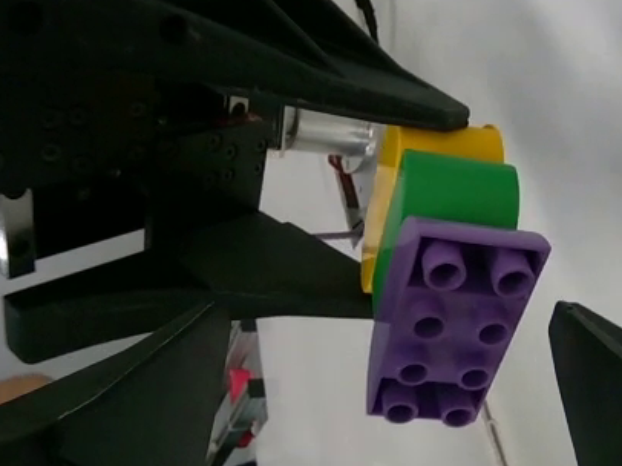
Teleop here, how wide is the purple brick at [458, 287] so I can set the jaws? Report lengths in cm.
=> 3
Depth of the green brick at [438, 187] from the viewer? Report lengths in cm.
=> 15
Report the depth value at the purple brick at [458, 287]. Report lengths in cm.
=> 14
